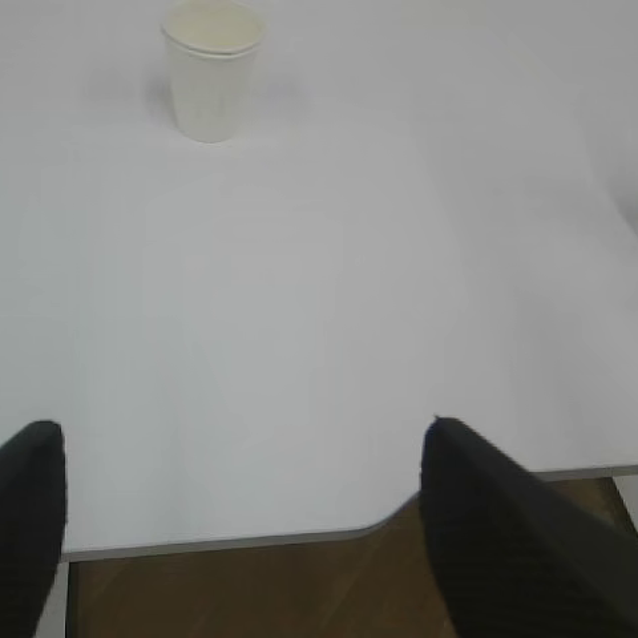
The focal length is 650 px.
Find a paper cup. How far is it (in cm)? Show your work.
Position in the image: (214, 36)
Opposite edges: (169, 59), (247, 80)
Size in the image = √((247 - 169)² + (80 - 59)²) = 81 px
Actual size ≈ 6.0 cm
Distance from the camera = focal length × actual size / size in the image = 650 × 6.0 / 81 = 48.1 cm
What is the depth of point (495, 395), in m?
0.41
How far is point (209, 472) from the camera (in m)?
0.36
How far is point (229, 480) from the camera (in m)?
0.36
